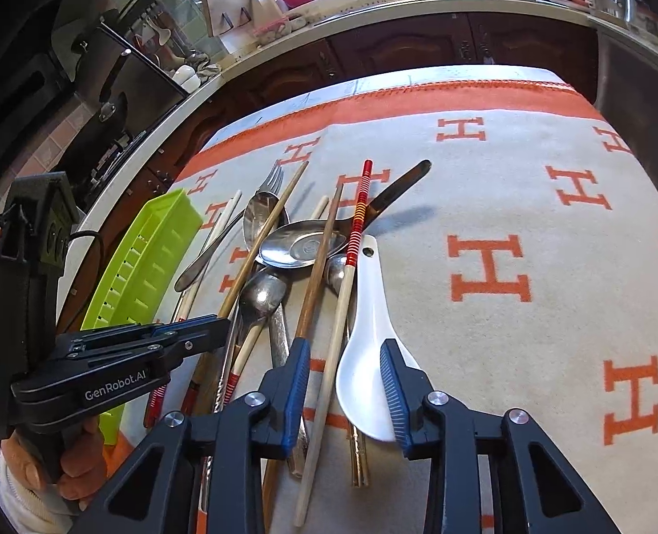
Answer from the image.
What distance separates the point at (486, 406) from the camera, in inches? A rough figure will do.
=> 4
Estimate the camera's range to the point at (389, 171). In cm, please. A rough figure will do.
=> 21
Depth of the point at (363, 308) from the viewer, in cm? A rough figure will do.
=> 14
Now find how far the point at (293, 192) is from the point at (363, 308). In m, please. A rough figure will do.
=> 0.15
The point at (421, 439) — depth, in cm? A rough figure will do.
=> 6
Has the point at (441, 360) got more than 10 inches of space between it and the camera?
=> nope
